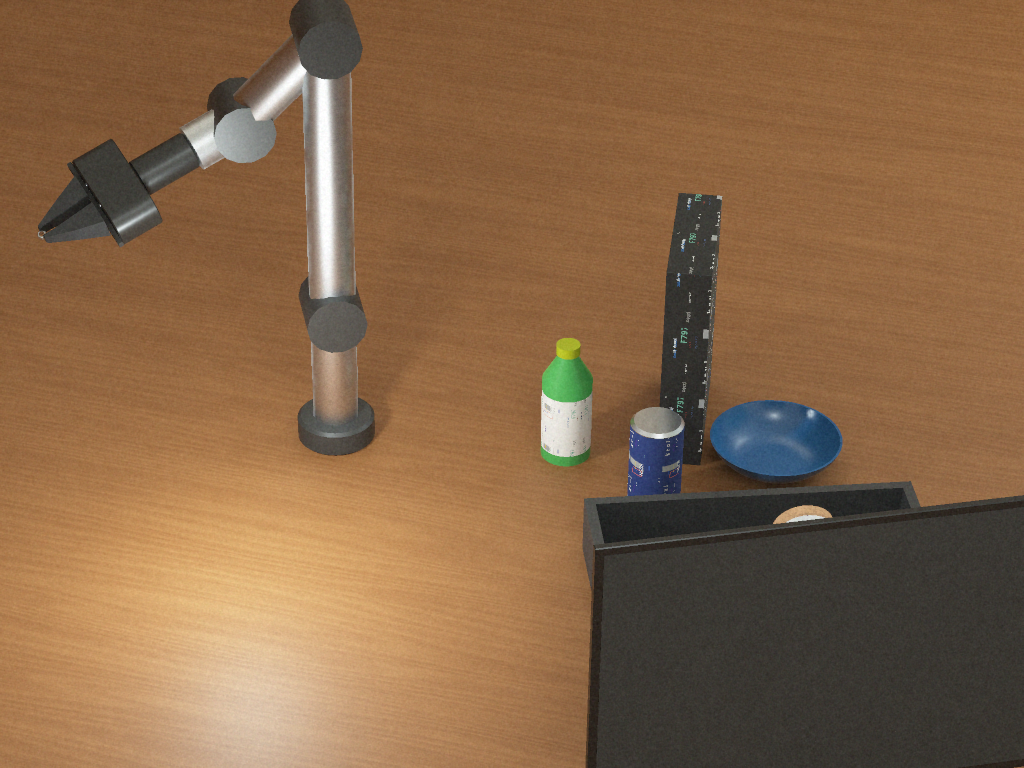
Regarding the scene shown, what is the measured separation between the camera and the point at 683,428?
126.36 inches

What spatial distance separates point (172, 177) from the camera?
3161 millimetres

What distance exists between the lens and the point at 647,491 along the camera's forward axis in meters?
3.24

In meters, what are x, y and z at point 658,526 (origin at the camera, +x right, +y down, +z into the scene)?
(0.177, 0.172, 3.179)

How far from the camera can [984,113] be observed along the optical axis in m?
4.15

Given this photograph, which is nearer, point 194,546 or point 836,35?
point 194,546

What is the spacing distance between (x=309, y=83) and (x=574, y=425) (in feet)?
1.83

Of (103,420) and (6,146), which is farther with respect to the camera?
(6,146)

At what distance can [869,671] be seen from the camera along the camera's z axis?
261.8cm

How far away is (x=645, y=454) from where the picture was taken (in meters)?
3.21

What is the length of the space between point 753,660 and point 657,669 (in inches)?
3.83

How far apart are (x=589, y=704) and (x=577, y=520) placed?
27.32 inches

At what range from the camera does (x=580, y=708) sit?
2.96m

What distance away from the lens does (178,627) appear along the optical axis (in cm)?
306.6

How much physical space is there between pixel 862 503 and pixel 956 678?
1.854 ft

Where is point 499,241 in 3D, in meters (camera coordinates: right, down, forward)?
(-0.018, -0.206, 3.803)
